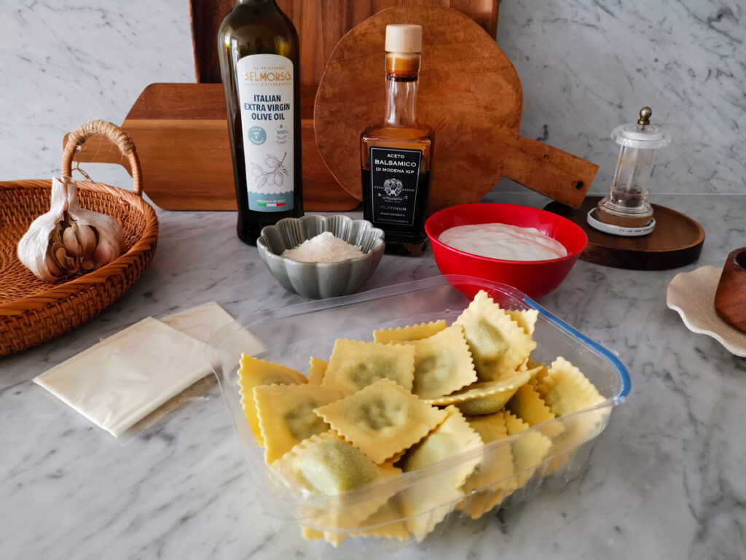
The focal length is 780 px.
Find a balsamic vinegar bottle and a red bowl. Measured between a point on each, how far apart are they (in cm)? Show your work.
Balsamic vinegar bottle: pixel (398, 151), depth ≈ 65.8 cm
Red bowl: pixel (500, 268), depth ≈ 58.4 cm
Gap in the image plane ≈ 12.5 cm
Depth gap = 65.8 - 58.4 = 7.4 cm
Straight-line distance = √(gap in the image plane² + depth gap²) = √(12.5² + 7.4²) = 14.5 cm
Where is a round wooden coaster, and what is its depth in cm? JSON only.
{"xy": [645, 249], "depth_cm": 69.1}
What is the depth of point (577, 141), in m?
0.83
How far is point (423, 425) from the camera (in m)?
0.46
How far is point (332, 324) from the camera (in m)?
0.55
